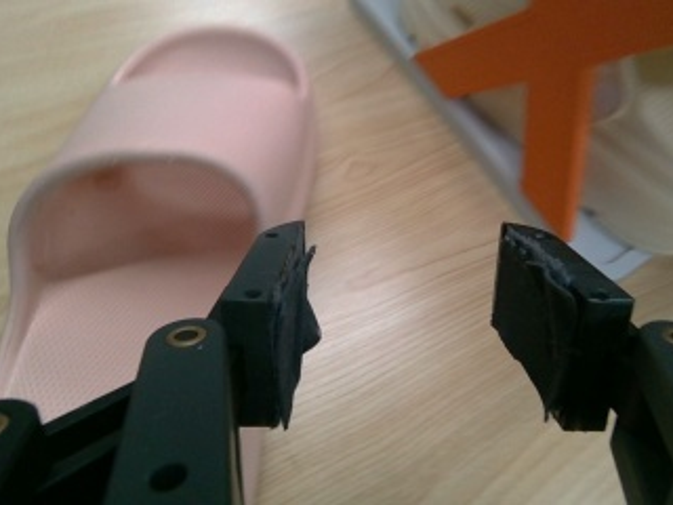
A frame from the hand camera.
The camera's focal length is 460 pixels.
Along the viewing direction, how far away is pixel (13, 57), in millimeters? approximately 247 mm
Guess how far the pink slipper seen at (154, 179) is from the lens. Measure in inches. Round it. approximately 8 in
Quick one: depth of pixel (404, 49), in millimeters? approximately 290 mm
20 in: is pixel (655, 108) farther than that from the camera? no
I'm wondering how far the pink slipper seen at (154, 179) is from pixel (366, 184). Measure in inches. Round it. approximately 4 in
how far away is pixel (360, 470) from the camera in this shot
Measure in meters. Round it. approximately 0.18 m
